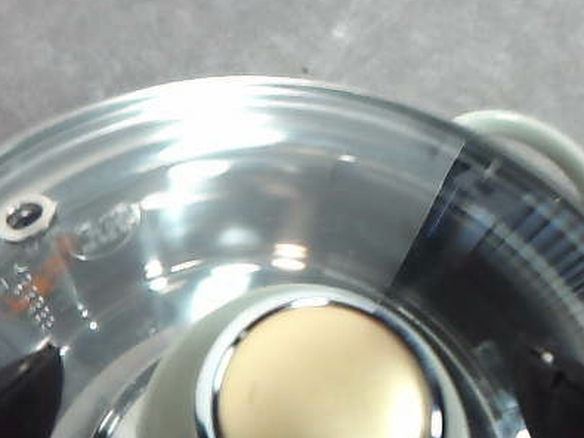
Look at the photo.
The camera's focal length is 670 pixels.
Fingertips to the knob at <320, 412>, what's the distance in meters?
0.015 m

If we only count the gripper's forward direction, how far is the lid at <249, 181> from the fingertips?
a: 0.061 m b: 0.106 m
b

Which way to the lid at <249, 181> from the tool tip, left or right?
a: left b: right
a

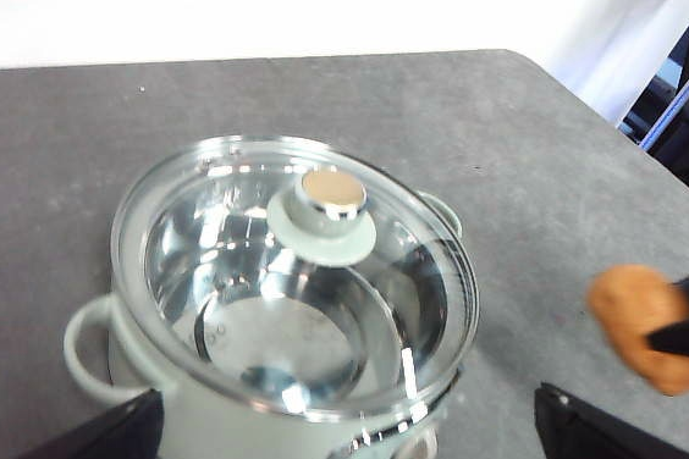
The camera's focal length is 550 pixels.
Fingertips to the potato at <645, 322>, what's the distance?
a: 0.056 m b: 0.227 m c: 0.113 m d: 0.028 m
b

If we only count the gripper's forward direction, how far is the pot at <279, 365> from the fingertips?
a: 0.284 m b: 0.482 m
a

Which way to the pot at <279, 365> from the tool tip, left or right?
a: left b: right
a

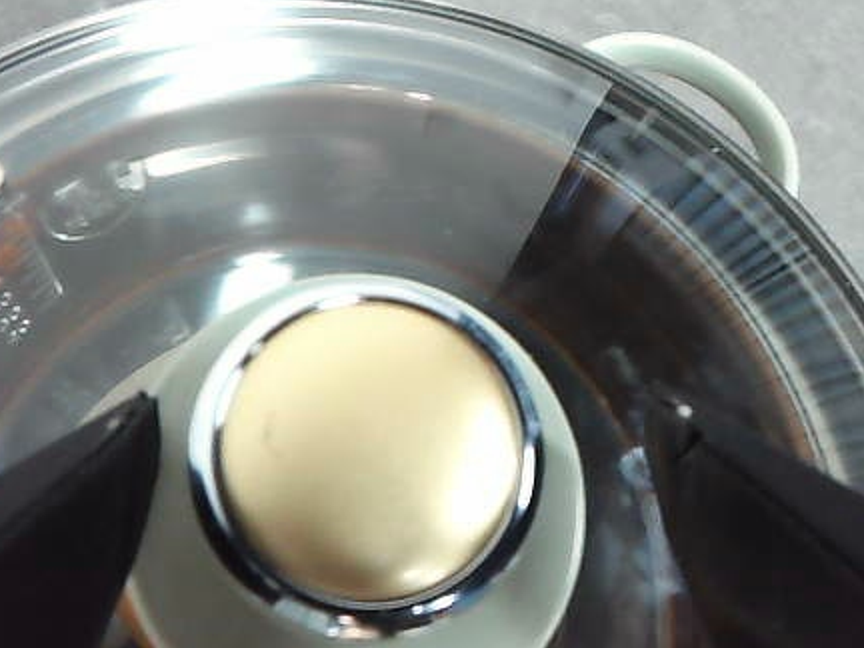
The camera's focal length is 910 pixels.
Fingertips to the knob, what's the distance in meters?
0.015 m

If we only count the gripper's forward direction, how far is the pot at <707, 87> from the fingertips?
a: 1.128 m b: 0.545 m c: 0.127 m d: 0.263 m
c

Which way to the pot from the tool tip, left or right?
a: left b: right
b

